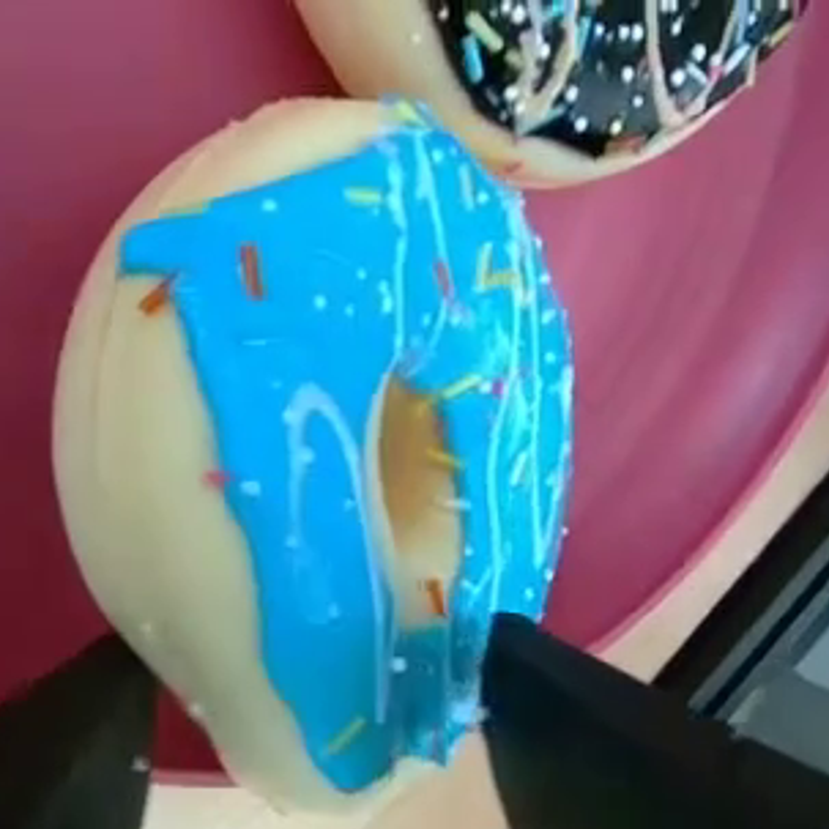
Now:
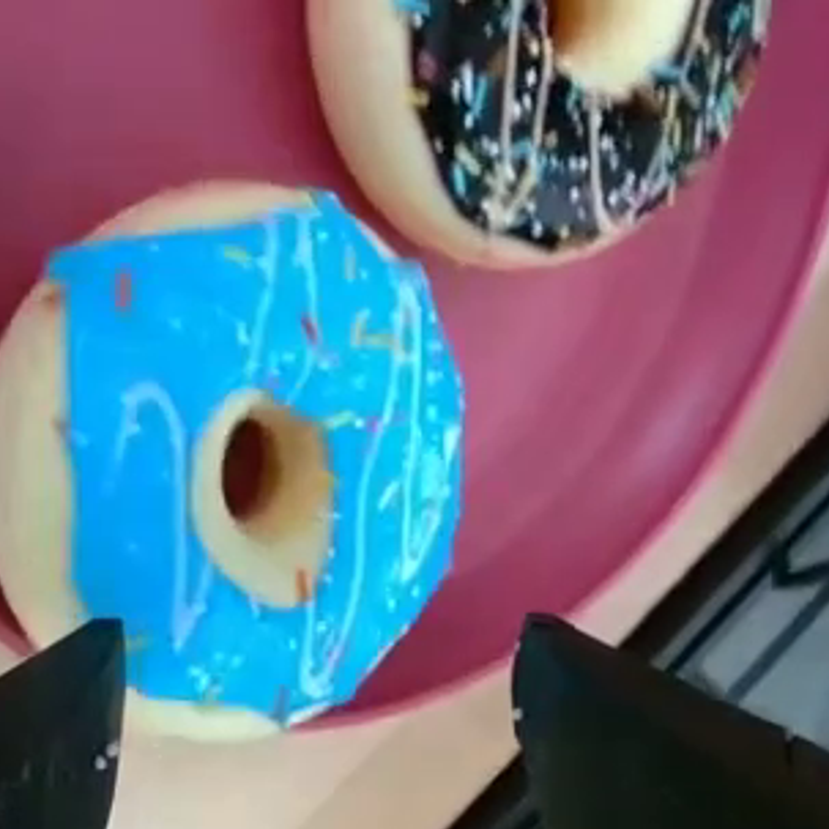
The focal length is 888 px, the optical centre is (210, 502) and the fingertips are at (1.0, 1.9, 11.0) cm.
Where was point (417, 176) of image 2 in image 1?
[422, 62]
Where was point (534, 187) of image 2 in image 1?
[575, 66]
